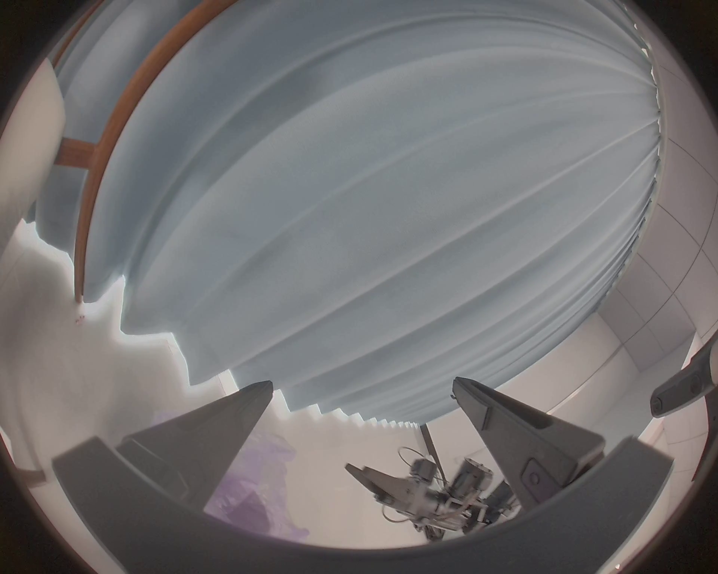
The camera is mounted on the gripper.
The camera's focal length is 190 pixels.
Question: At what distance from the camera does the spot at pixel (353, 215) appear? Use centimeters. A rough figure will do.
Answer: 26

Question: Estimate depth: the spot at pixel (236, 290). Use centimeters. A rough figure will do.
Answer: 32

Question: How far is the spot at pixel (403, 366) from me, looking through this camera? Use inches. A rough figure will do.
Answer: 20

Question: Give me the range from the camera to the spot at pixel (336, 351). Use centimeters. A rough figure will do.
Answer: 40

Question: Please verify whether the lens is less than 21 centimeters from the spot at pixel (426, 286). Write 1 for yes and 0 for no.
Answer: 0

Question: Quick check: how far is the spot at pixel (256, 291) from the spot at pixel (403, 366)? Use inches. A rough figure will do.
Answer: 17

